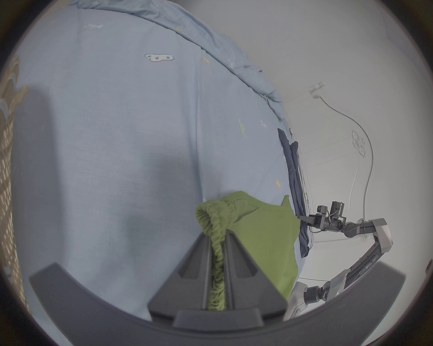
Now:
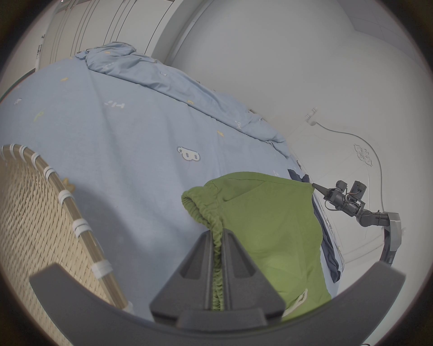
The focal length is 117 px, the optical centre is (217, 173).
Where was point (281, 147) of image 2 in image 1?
[276, 107]
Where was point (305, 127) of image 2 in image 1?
[306, 98]
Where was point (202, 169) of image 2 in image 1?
[167, 79]
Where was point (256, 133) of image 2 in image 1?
[251, 81]
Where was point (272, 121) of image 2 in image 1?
[274, 84]
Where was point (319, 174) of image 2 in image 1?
[309, 147]
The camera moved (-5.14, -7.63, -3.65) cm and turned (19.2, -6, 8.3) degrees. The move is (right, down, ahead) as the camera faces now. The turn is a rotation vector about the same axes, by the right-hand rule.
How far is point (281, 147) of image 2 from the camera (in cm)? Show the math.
In image 1: (276, 107)
Lens distortion: too large to triangulate
Depth ≈ 79.3 cm
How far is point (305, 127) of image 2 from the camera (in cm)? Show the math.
In image 1: (306, 98)
Lens distortion: too large to triangulate
Depth ≈ 104.3 cm
